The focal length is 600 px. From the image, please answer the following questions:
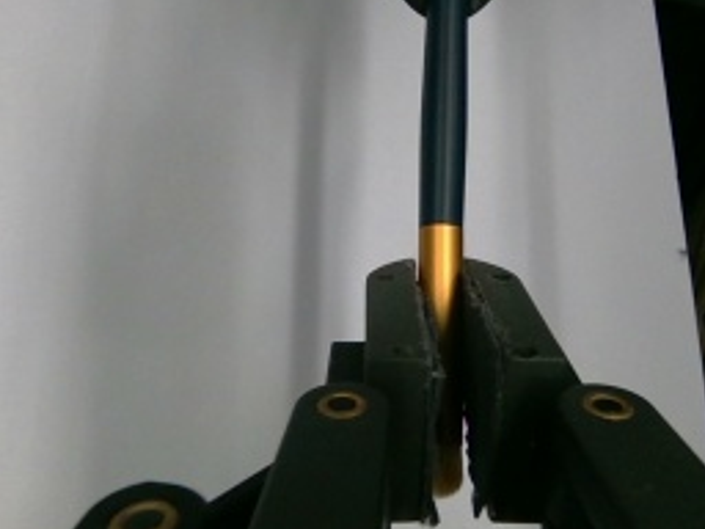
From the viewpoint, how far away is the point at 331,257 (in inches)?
7.64

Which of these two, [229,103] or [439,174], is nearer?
[439,174]

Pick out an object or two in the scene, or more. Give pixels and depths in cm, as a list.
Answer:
- barrel (442, 108): 9.2 cm

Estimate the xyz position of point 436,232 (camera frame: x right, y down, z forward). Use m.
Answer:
(0.013, -0.005, 0.094)

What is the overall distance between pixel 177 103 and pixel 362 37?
0.221 ft

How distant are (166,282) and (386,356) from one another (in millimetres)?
136

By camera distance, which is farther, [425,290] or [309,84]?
[309,84]

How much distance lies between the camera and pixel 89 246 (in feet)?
0.654

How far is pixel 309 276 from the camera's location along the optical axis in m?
0.193

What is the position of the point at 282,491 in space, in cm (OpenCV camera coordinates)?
(-0.7, 2.2, 5.7)

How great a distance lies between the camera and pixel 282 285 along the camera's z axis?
0.193 m

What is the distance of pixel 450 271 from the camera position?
0.308 ft

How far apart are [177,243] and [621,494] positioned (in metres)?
0.168

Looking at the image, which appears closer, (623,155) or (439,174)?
(439,174)

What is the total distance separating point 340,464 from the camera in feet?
0.198

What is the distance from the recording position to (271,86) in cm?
20.7

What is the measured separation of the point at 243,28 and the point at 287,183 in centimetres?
5.9

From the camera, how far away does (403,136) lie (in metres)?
0.201
